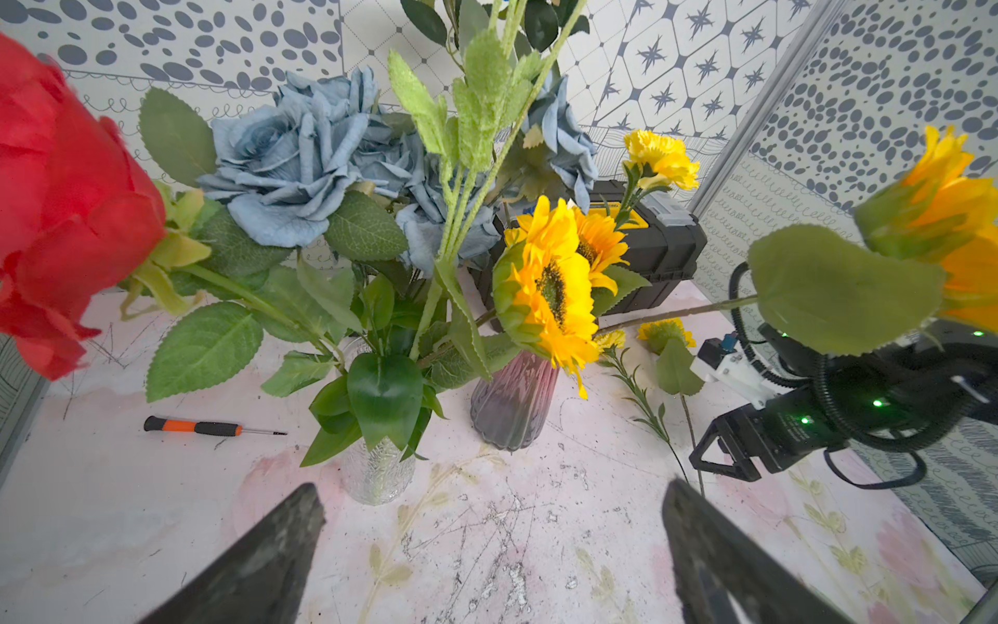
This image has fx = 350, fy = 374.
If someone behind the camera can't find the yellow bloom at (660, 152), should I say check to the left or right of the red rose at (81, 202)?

right

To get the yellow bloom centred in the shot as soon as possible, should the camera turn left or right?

right

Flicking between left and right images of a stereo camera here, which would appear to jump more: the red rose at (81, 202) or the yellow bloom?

the red rose

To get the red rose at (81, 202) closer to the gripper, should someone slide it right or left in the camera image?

right

